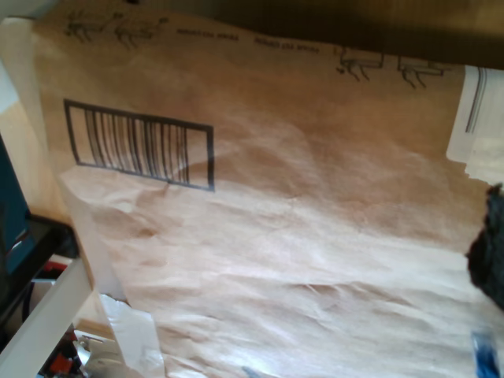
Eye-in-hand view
Q: What does the printed barcode measure lengthwise, in inches?
A: About 3.0 in.
Q: How far away from the viewer does the brown paper sit, in inches?
A: About 9.8 in.
Q: Tell me the distance from the viewpoint to the printed barcode. Use inches.
A: About 8.9 in.
